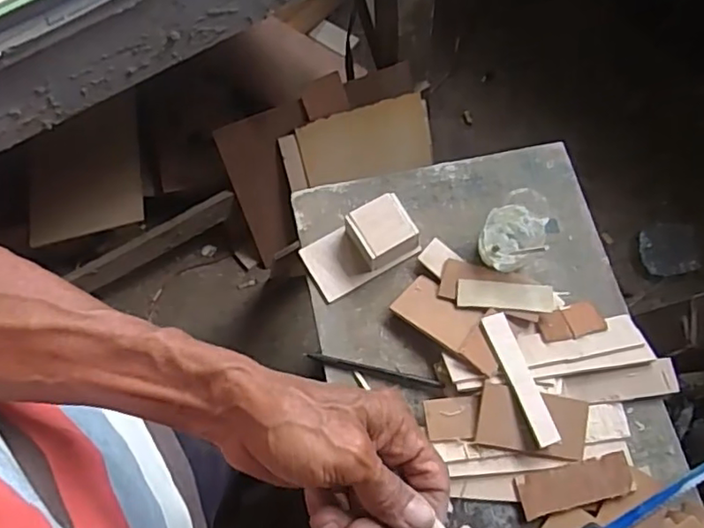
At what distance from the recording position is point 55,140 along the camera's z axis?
1070 millimetres

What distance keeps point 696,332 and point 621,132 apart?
0.662 m

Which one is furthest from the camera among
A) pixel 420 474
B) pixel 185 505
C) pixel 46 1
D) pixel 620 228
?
pixel 620 228

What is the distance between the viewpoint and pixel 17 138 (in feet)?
2.560

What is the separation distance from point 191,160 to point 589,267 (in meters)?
0.909

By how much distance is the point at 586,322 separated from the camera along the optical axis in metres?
0.660

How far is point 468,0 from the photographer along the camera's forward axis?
163.7 centimetres

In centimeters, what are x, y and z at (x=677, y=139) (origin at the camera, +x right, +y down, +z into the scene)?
(72.8, -27.7, 134.2)

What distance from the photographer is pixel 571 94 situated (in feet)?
4.715

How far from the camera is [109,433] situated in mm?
418

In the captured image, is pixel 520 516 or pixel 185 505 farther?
pixel 520 516

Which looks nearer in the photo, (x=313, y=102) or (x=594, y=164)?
(x=313, y=102)

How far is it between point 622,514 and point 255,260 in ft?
2.971

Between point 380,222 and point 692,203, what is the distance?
947 mm

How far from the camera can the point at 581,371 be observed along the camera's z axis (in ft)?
2.071

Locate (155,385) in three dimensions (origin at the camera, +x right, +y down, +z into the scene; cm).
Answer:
(-10.0, 6.2, 30.9)

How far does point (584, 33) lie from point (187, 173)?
39.06 inches

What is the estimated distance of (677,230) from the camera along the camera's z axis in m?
1.294

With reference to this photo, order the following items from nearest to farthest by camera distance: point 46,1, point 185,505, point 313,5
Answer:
point 185,505 < point 46,1 < point 313,5

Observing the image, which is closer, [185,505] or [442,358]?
[185,505]

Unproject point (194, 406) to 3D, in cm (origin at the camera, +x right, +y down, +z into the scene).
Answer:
(-8.0, 7.2, 30.7)

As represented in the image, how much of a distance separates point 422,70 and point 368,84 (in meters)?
0.182

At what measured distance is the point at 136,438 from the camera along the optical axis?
449mm
